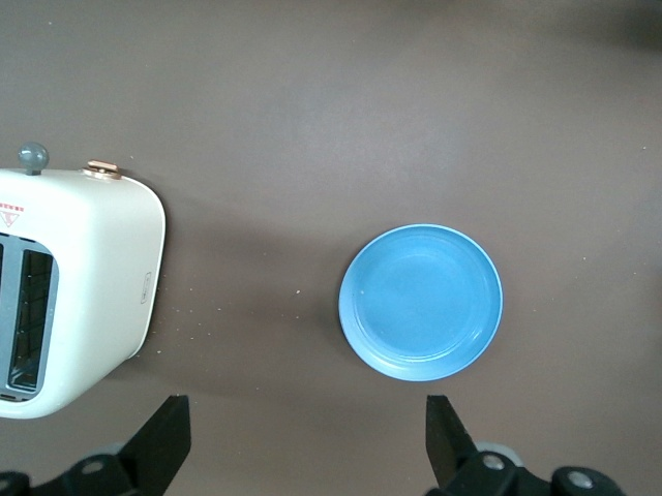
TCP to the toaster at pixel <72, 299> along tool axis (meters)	0.179
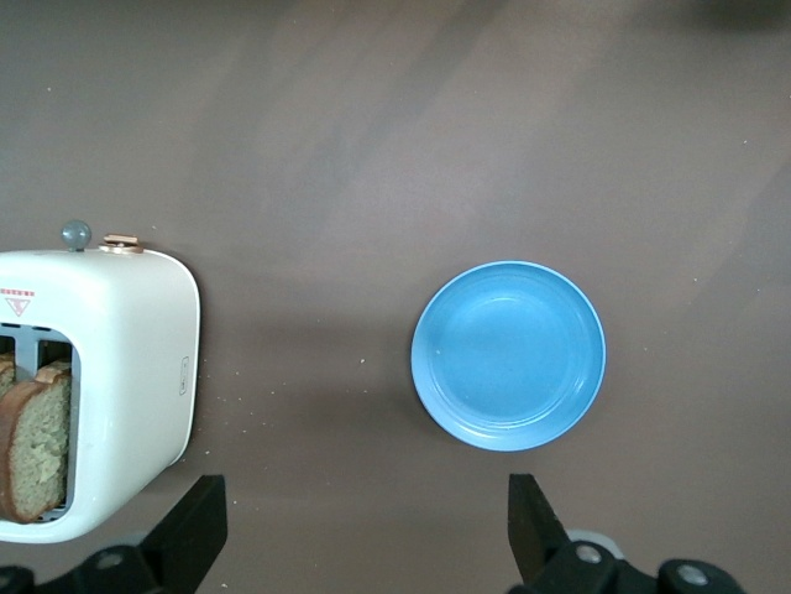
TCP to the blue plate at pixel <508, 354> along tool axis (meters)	0.344
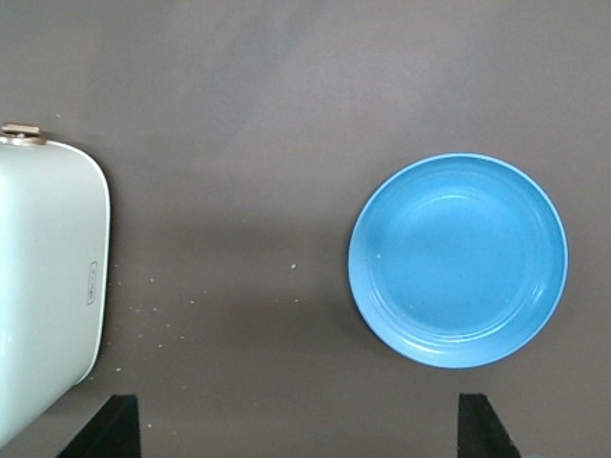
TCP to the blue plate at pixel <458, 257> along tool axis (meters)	0.344
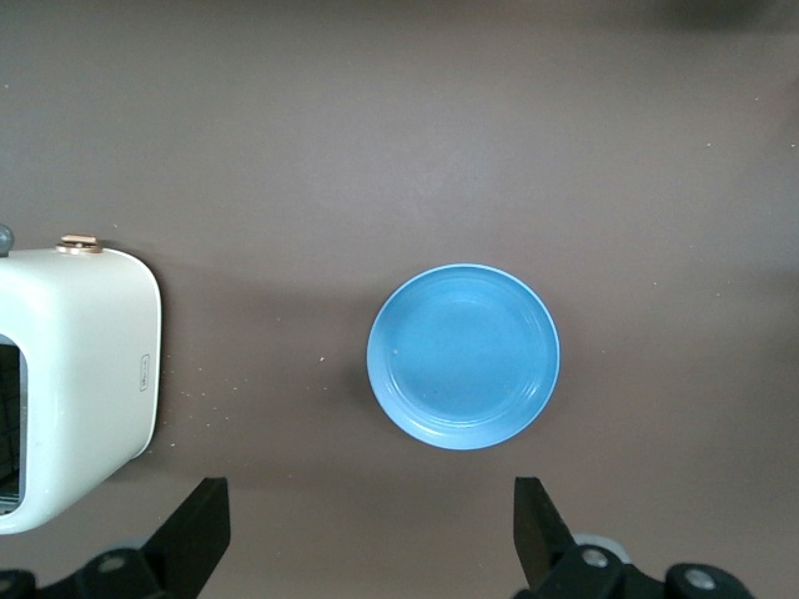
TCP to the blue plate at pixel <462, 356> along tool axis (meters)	0.355
